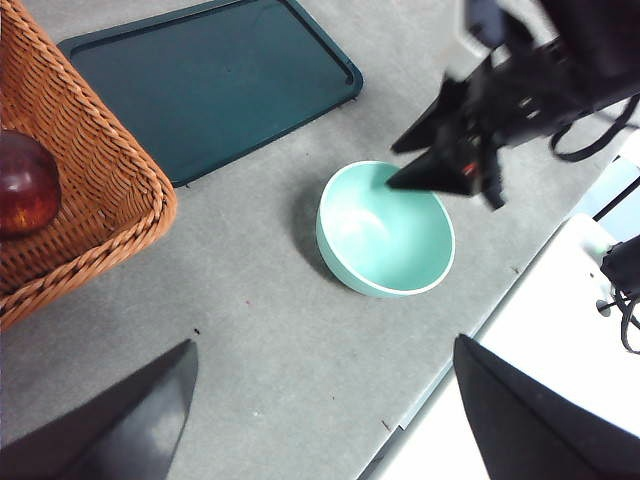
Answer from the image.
I need the offset from my fingertips to the plum at x=26, y=182 along my own left/right, up/down and forward/back axes. (in metres) Leave out the unit. Use signs: + is left and up and forward.
[0.179, 0.009, 0.160]

Is the bowl at x=385, y=230 to the gripper's left or to its right?
right

How far does the hand need to go straight ahead to be even with the bowl at x=385, y=230, in metres? Leave out the unit.
0.301

